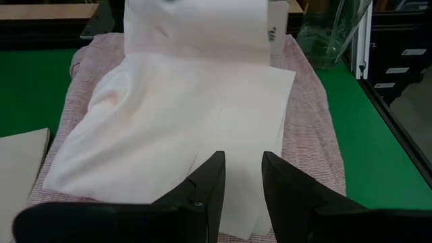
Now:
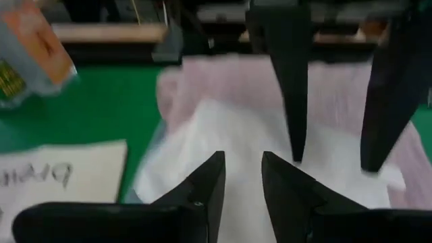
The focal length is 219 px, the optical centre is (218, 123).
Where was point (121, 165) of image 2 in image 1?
[41, 153]
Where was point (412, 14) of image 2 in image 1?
moved
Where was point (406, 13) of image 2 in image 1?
moved
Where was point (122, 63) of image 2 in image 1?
[47, 46]
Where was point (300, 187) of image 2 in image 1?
on the gripper
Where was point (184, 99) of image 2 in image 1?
[87, 74]
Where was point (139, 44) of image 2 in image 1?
[67, 24]
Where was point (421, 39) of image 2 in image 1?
moved
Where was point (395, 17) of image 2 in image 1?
moved
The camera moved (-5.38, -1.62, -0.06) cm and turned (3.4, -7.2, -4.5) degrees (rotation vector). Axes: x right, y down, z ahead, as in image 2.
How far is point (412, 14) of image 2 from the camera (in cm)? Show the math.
In image 1: it moved, so can't triangulate
Depth ≈ 10.1 cm
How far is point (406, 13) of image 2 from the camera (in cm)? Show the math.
In image 1: it moved, so can't triangulate
Depth ≈ 10.4 cm
